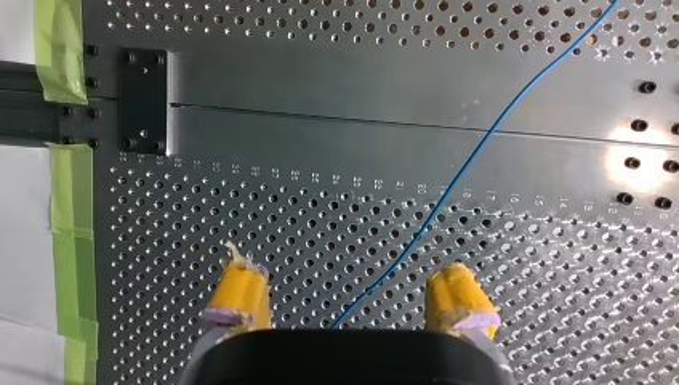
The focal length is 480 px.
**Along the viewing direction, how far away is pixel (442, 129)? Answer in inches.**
It's 16.7 inches away.

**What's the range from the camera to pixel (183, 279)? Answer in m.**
It's about 0.500 metres away.

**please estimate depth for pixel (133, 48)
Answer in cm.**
The camera is 46.0 centimetres from pixel (133, 48).

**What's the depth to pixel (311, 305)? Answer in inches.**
Approximately 18.8 inches.

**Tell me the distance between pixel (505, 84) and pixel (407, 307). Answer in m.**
They're about 0.218 metres apart.

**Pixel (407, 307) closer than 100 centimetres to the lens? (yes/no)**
yes

